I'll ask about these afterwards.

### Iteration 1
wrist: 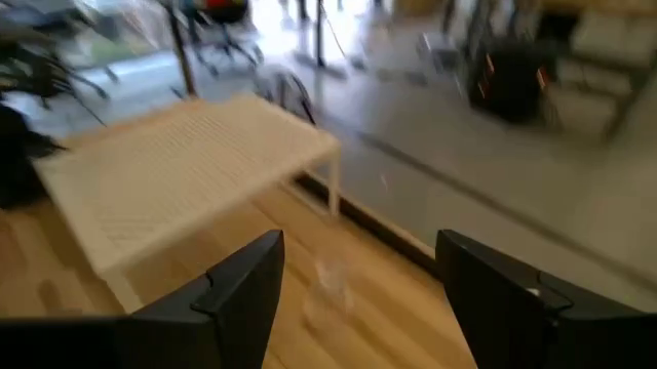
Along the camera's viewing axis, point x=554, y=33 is 259 centimeters out.
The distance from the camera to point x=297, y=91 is 203 centimeters.

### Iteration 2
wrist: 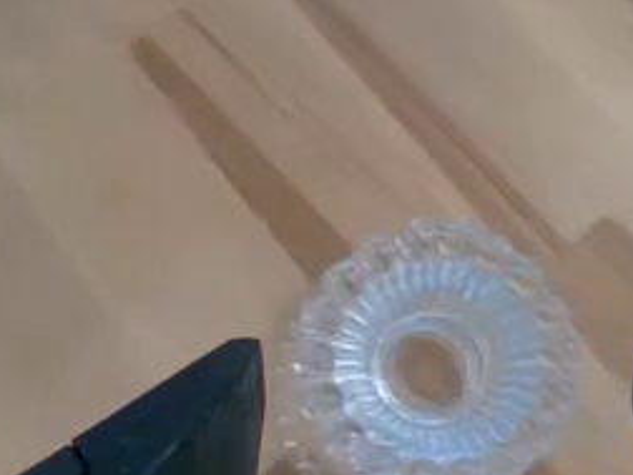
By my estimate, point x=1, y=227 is 21 centimeters from the camera.
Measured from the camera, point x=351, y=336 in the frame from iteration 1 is 41 centimeters away.

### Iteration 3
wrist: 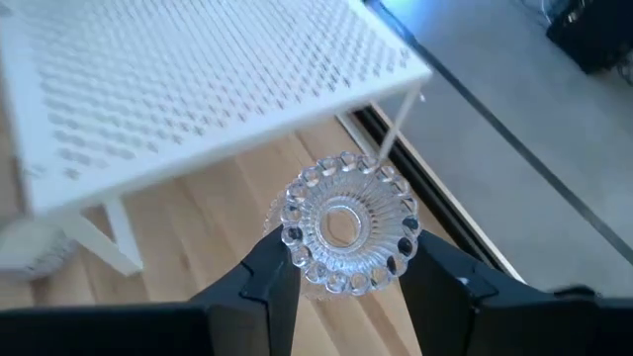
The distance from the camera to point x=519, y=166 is 166 centimeters.
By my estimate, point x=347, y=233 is 9 centimeters from the camera.
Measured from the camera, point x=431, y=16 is 230 centimeters away.

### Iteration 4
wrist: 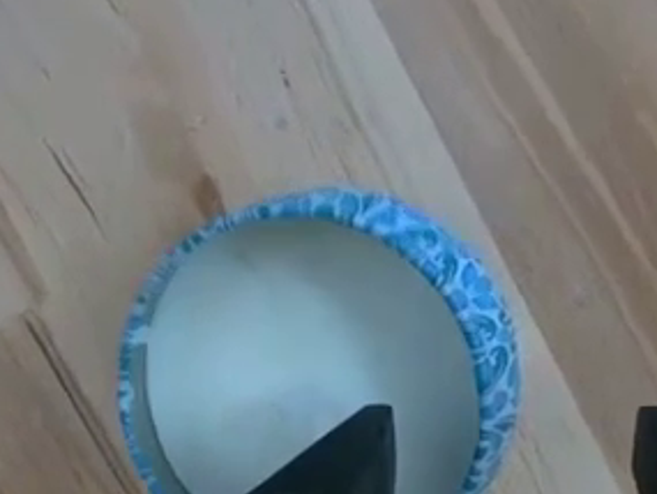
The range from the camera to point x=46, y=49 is 17 centimeters.
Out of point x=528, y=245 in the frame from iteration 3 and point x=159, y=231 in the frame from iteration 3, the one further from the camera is point x=528, y=245 in the frame from iteration 3.
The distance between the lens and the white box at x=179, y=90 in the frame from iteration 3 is 24 centimeters.

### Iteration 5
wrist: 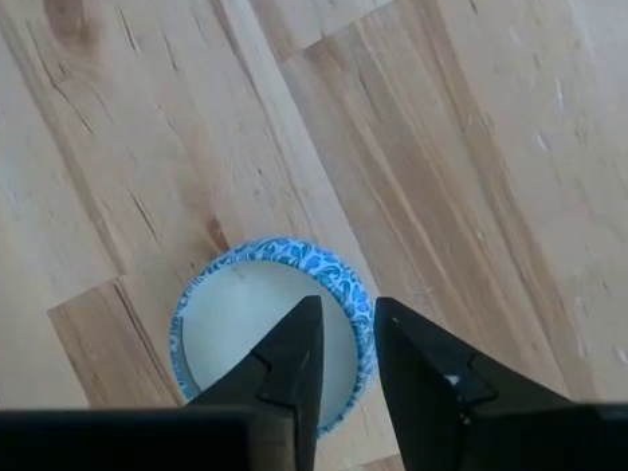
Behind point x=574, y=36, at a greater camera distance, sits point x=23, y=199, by 5 centimeters.
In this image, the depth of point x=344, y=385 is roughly 12 centimeters.

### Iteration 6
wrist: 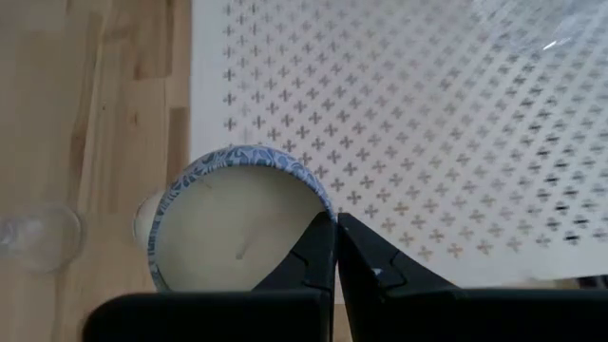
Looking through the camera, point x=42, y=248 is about 30 centimeters away.
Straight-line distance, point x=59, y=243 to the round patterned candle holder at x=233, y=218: 29 centimeters.
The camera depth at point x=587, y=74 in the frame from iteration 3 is 219 centimeters.
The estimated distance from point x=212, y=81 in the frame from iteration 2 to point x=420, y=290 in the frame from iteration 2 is 8 centimeters.
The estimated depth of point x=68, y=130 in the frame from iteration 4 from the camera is 16 centimeters.
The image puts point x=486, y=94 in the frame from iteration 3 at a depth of 193 centimeters.
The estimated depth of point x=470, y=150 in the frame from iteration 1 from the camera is 235 centimeters.
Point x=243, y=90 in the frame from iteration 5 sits 15 centimeters from the camera.
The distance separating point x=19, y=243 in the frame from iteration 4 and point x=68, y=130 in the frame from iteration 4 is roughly 3 centimeters.
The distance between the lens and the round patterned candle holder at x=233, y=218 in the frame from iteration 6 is 12 centimeters.
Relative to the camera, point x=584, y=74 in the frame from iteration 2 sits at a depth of 21 centimeters.
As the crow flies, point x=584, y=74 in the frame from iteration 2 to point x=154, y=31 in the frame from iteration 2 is 11 centimeters.
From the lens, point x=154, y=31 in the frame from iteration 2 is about 22 centimeters away.
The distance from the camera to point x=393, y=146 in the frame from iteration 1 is 237 centimeters.
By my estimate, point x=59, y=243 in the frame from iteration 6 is 30 centimeters from the camera.
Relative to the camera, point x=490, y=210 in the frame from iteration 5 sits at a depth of 14 centimeters.
